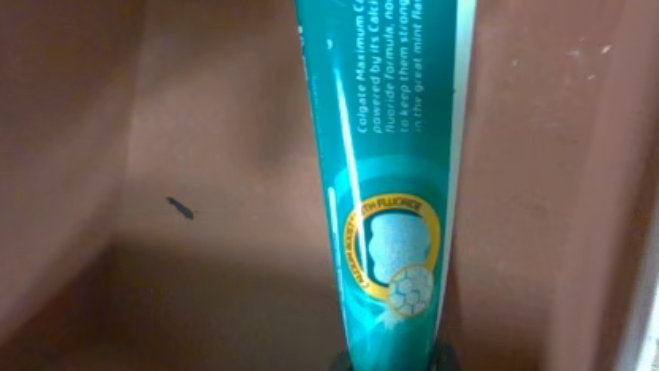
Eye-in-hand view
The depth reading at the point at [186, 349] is 23.4 centimeters.
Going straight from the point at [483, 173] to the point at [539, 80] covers 4.0 centimeters.
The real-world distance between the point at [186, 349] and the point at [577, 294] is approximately 16.7 centimeters.
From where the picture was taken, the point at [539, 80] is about 18.6 centimeters away.
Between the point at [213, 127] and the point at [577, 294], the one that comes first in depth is the point at [577, 294].
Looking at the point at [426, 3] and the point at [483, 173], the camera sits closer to the point at [426, 3].
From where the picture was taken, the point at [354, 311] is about 7.2 centimeters away.
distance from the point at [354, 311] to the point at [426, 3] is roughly 4.2 centimeters
